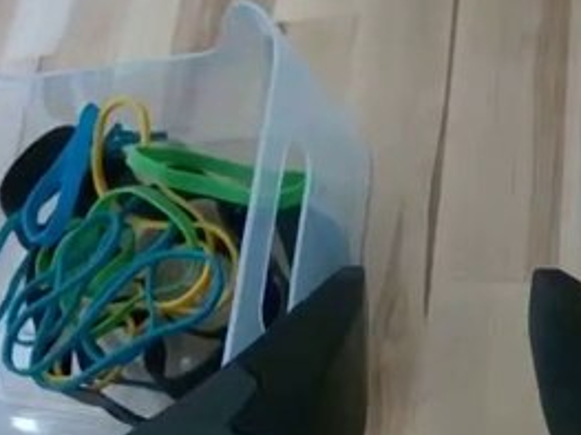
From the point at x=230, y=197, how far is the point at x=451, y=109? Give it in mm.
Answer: 87 millimeters
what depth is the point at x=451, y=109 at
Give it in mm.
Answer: 261 millimeters
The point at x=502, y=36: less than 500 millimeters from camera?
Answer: yes
